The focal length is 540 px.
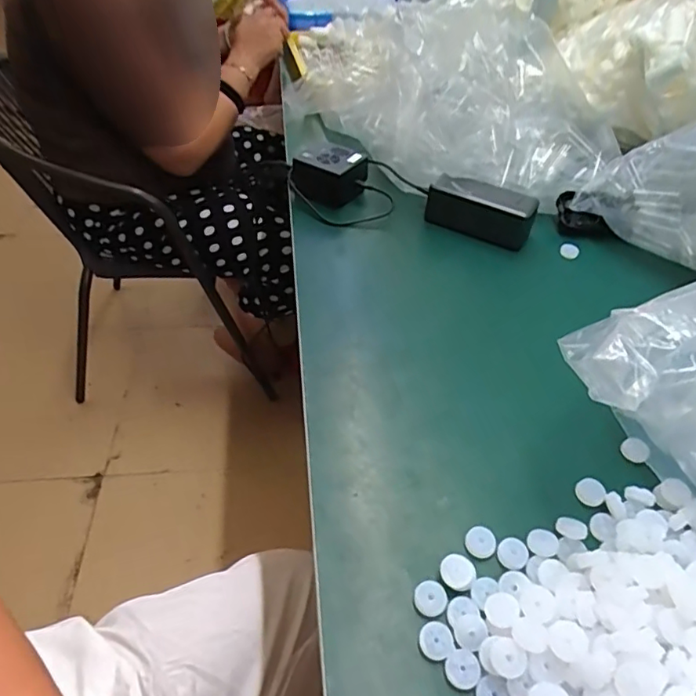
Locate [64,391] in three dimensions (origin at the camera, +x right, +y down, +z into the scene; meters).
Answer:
(-0.816, 0.125, 1.569)

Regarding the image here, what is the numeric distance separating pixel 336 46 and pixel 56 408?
1.22 metres

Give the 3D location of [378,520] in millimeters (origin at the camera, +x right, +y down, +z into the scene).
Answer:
(23, 127, 403)

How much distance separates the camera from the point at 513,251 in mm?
696

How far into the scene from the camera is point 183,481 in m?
1.27

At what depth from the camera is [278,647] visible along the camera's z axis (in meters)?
0.54

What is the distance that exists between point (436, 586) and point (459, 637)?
0.108 ft

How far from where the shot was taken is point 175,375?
1.69 meters

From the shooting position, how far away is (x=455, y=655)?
33.5cm

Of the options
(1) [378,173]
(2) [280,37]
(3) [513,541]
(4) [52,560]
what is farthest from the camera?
(2) [280,37]

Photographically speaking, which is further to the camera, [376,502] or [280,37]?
[280,37]

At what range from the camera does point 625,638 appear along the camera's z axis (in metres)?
0.32

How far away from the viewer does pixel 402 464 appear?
0.45m

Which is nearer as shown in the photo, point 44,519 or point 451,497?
point 451,497

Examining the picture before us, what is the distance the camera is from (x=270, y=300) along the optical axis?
126.4cm

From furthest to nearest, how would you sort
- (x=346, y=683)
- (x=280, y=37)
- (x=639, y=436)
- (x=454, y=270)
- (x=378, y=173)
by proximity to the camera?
(x=280, y=37) > (x=378, y=173) > (x=454, y=270) > (x=639, y=436) > (x=346, y=683)

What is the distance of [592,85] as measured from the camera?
810mm

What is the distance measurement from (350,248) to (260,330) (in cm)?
71.4

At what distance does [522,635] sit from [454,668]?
0.151ft

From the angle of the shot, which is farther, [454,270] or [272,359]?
[272,359]

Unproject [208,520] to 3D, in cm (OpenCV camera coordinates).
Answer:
(-31.2, 38.7, 122.0)

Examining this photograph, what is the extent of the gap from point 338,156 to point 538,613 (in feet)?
2.04

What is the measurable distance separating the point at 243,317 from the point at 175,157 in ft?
1.41
